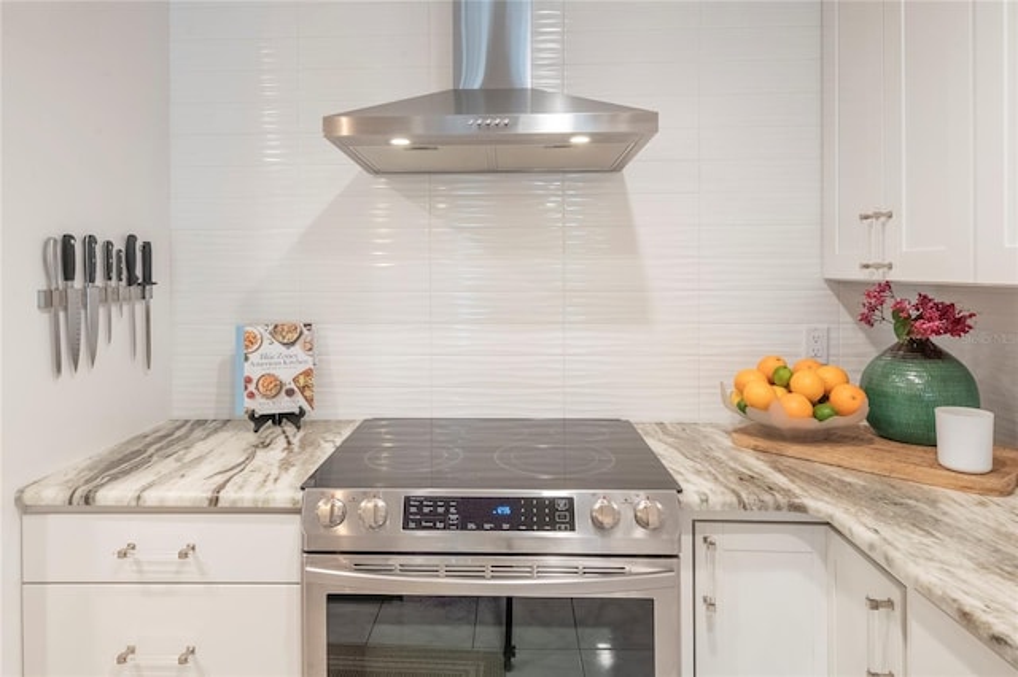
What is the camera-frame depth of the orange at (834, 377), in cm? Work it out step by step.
Edge pixels: (824, 390), (849, 377)
Actual size across the line of sight ≈ 6.8 cm
Size in the image = sqrt((849 - 824)^2 + (390 - 377)^2) = 28 px
Focal length ≈ 650 px
Distance = focal length * actual size / size in the image = 650 * 6.8 / 28 = 157.9 cm
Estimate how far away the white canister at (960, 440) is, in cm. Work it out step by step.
Edge pixels: (965, 407), (965, 473)
Actual size across the line of sight ≈ 13.7 cm
Size in the image = 473 - 407 = 66 px
Distance = focal length * actual size / size in the image = 650 * 13.7 / 66 = 134.9 cm
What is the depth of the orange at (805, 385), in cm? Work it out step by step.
Edge pixels: (789, 385), (825, 385)
Actual size across the line of sight ≈ 8.7 cm
Size in the image = 825 - 789 = 36 px
Distance = focal length * actual size / size in the image = 650 * 8.7 / 36 = 157.1 cm
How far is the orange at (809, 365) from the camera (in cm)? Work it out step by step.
Edge pixels: (792, 367), (823, 363)
Actual size across the line of sight ≈ 8.1 cm
Size in the image = sqrt((823 - 792)^2 + (367 - 363)^2) = 31 px
Distance = focal length * actual size / size in the image = 650 * 8.1 / 31 = 169.8 cm
